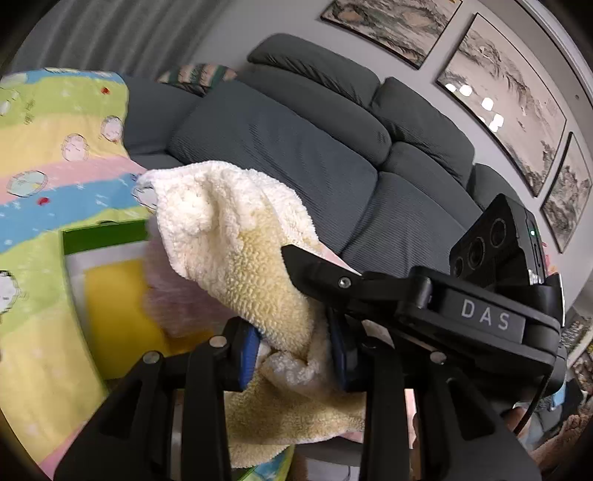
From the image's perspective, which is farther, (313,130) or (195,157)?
(313,130)

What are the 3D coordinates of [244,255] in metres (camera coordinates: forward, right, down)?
(0.091, -0.021, 0.005)

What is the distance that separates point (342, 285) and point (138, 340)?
150 mm

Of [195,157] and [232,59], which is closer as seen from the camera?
[195,157]

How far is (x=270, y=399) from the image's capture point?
0.087 metres

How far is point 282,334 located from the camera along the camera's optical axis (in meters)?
0.093

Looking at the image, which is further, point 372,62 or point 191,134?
point 372,62

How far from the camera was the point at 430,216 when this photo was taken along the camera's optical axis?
26.68 inches

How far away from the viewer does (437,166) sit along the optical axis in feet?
2.511

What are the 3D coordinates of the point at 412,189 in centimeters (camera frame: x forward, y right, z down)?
(68.3, 38.9, -17.8)

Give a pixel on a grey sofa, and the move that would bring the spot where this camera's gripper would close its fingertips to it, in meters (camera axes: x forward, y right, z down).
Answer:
[296, 147], offset (0.520, -0.001, -0.323)

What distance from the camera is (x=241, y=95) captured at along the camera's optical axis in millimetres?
646

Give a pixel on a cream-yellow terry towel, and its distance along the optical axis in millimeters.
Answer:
[237,252], 91 millimeters

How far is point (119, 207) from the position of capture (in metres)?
0.308

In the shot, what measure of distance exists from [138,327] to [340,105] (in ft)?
2.869

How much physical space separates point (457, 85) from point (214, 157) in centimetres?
123.1

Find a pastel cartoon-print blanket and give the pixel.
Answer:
(55, 147)

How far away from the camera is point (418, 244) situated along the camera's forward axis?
66.8 cm

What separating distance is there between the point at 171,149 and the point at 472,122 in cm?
139.4

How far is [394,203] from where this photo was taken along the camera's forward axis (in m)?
0.674
